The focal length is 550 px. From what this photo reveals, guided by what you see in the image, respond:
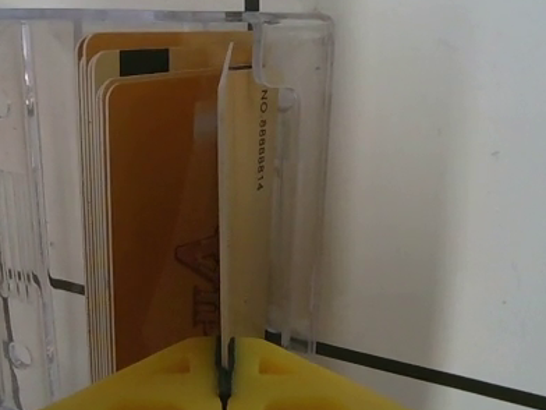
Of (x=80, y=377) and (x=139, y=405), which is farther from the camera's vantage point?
(x=80, y=377)

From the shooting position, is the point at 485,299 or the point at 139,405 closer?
the point at 139,405

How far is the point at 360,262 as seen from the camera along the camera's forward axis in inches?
5.54

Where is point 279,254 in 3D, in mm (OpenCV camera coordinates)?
(1, 13, 147)

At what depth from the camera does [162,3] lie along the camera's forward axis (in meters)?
0.14

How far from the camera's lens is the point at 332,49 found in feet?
0.42

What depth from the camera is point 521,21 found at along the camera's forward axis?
0.370ft

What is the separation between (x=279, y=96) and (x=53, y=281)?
106mm

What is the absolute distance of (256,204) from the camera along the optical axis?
0.431ft

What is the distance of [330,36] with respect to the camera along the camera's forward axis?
0.417ft

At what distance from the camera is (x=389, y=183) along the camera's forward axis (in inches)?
5.21

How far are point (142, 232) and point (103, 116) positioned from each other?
0.02 meters

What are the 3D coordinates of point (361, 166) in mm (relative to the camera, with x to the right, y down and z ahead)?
(21, -9, 134)

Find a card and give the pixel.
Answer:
(241, 190)

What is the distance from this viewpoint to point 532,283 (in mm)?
127

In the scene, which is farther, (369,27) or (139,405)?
(369,27)

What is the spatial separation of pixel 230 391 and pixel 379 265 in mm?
73

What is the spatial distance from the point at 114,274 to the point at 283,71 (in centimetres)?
6.3
